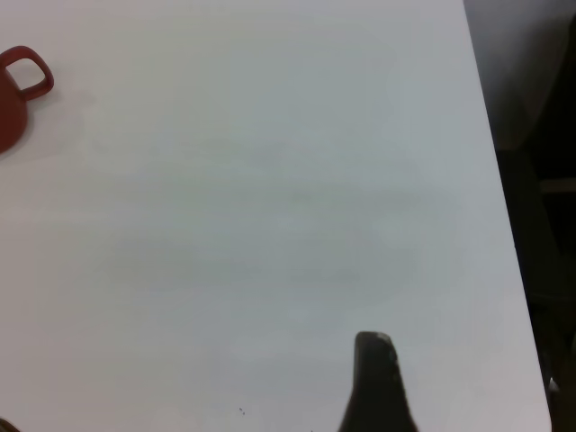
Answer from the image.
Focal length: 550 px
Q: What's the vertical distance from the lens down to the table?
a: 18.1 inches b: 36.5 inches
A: a: 18.1 inches
